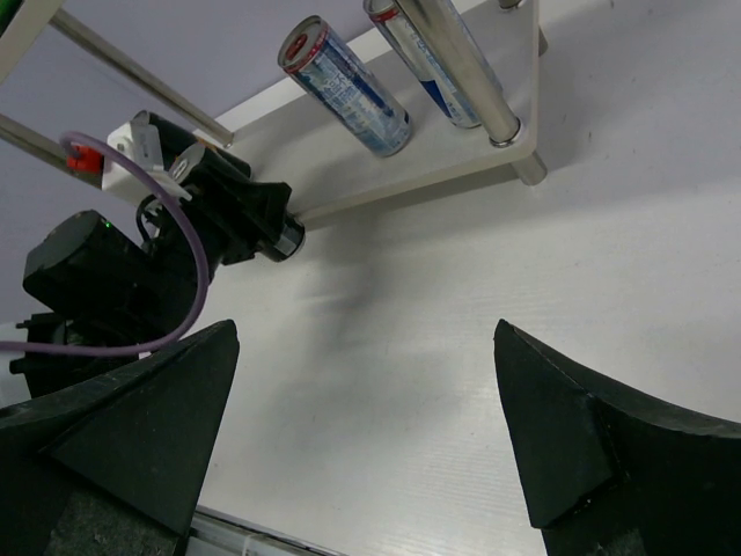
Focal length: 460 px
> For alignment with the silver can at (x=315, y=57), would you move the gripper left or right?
left
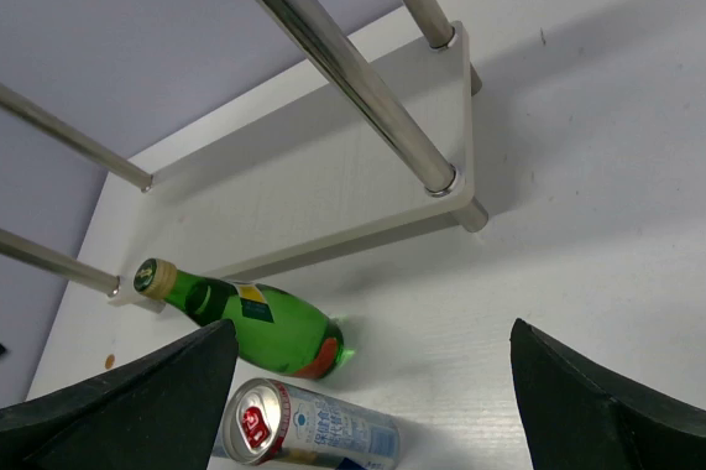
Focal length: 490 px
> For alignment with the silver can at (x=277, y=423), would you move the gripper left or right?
left
